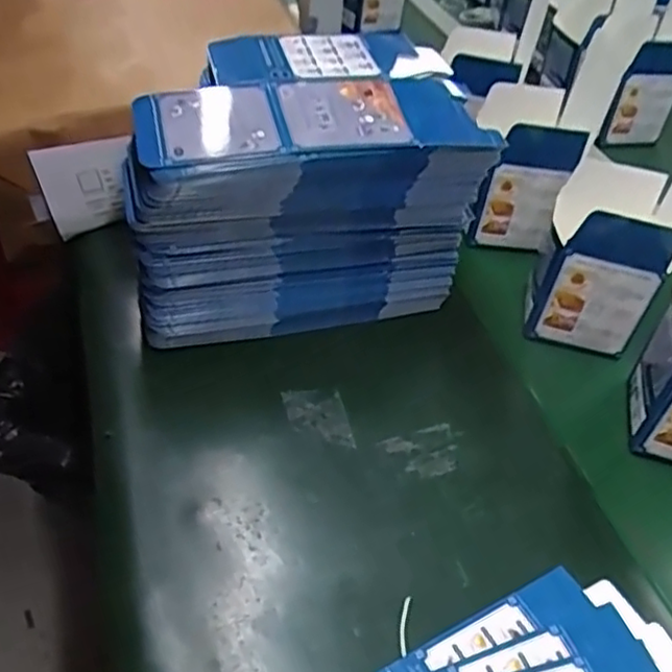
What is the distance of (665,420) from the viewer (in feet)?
1.523

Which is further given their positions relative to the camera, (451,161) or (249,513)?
(451,161)

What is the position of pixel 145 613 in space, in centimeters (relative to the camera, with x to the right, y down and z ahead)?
(-10.7, 15.6, 38.1)

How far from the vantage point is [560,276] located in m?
0.529

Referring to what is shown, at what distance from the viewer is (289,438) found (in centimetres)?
47.9

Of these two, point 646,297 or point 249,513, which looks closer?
point 249,513

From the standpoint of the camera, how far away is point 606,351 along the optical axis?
0.562 metres

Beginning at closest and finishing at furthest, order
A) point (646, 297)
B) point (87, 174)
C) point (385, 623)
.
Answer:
1. point (385, 623)
2. point (646, 297)
3. point (87, 174)

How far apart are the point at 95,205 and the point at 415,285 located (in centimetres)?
28.5

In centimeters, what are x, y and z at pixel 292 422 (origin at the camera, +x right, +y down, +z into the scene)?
(-3.0, 6.1, 48.6)

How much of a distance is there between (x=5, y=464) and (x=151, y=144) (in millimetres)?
404

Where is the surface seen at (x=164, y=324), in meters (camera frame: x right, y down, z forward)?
(-0.124, -0.008, 0.504)

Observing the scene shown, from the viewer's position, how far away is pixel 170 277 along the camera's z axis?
48.8 cm

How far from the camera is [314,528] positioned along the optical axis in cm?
43.0

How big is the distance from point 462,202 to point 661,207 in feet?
0.551

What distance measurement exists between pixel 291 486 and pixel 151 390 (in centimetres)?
22.7

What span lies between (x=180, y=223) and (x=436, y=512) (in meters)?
0.252

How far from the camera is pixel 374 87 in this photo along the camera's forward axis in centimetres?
49.4

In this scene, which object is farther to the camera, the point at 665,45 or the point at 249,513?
the point at 665,45

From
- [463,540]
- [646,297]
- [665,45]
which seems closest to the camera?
[463,540]

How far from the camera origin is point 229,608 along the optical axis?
38.5 centimetres

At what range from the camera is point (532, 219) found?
0.630 m

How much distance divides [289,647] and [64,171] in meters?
0.422
